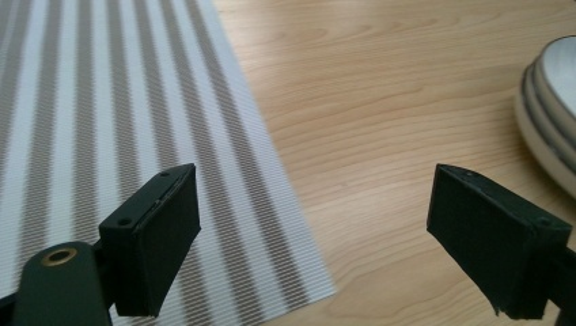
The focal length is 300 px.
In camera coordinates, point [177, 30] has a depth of 25 cm.
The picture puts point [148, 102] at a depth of 20 cm.
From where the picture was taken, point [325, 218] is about 17 cm away.
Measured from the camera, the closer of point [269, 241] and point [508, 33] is point [269, 241].
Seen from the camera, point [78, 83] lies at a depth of 20 cm.
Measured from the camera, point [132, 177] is 17 cm away.
